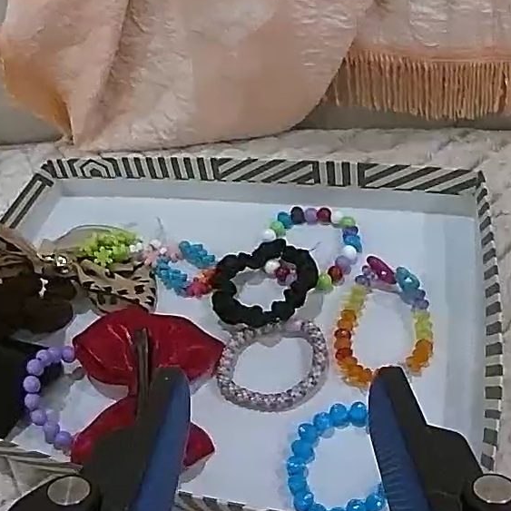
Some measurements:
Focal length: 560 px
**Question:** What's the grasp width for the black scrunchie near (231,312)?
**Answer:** 64 mm

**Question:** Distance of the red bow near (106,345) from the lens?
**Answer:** 296 mm

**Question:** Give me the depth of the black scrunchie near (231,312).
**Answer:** 314 mm

